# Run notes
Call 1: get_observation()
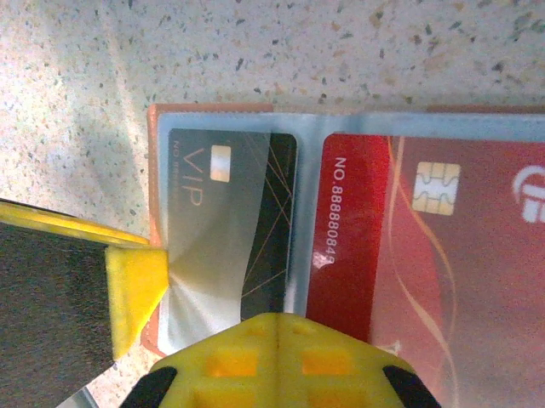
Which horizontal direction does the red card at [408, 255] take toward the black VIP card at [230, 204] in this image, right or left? left
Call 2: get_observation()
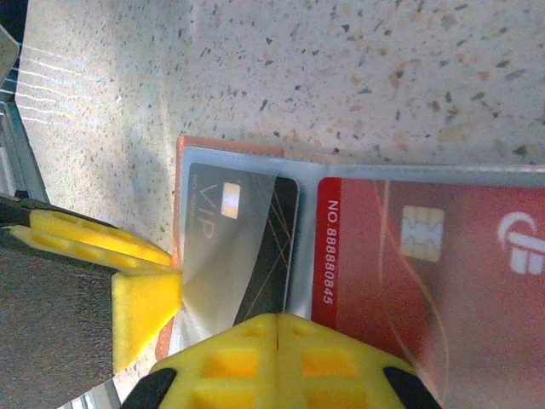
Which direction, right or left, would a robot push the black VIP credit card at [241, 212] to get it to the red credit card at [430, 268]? right
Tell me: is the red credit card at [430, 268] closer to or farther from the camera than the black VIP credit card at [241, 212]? closer
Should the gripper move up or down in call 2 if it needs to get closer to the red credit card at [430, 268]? up
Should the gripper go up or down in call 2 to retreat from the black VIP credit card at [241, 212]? down
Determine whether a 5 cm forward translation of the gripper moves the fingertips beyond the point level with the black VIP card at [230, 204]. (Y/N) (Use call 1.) Y
